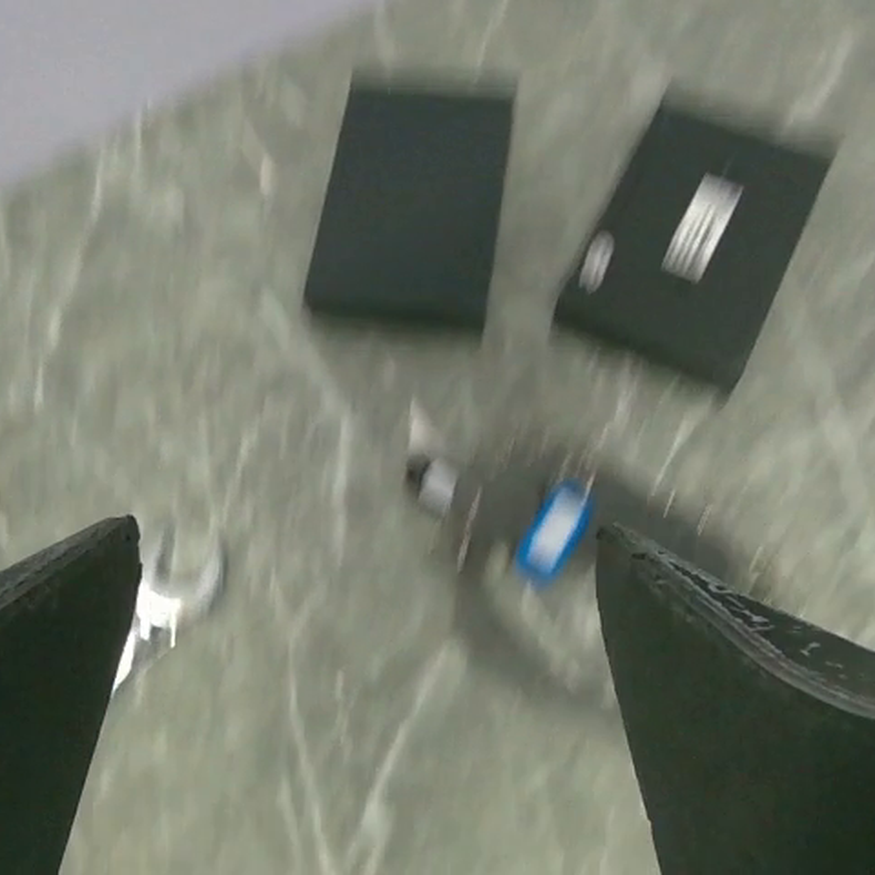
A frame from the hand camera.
**Question:** What's the remaining forward stroke to the wrench @ [175, 600]? Round it. Say it as you would aloud.
**Answer:** eleven centimetres

**Question:** Where is the wrench @ [175, 600] left-right relative to the gripper fingers, and how far? Round it. Say it as you would aloud.
**Answer:** left eleven centimetres

